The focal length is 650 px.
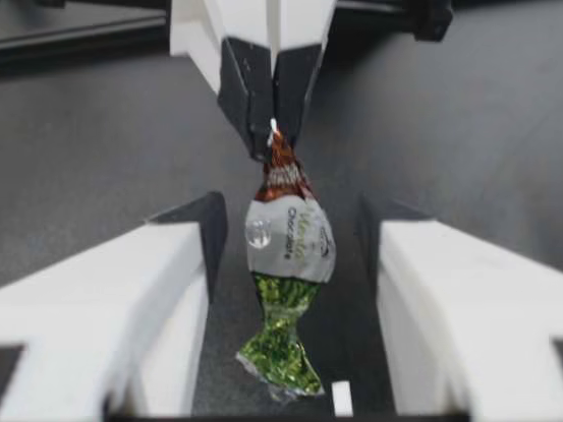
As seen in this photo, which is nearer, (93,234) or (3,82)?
(93,234)

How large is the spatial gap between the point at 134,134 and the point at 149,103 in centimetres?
3.8

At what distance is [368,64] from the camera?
53.8 cm

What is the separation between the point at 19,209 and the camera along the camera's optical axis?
484 mm

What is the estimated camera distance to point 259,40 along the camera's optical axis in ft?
0.553

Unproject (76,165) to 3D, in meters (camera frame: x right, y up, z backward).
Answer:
(-0.159, 0.036, -0.507)

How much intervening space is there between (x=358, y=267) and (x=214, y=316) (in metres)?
0.095

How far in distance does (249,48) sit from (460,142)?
0.328 meters

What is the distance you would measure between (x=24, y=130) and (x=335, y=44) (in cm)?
27.3

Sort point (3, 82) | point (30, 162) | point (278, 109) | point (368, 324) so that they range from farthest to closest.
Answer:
point (3, 82)
point (30, 162)
point (368, 324)
point (278, 109)

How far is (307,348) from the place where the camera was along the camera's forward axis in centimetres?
37.6

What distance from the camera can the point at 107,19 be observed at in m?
0.621

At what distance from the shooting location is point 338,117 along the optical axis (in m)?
0.501

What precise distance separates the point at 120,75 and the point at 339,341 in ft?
1.080

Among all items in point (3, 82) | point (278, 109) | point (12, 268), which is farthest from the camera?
point (3, 82)

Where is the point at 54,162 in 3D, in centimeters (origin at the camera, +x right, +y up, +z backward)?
(-17.9, 3.9, -51.2)

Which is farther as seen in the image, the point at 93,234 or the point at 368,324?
the point at 93,234

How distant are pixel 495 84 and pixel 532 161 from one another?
0.084 metres

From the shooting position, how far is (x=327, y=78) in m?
0.533

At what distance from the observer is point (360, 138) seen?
1.581ft

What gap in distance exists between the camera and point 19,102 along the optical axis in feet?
1.873

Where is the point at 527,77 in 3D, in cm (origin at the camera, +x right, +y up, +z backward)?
(19.1, 10.3, -50.1)

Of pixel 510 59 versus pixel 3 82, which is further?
pixel 3 82
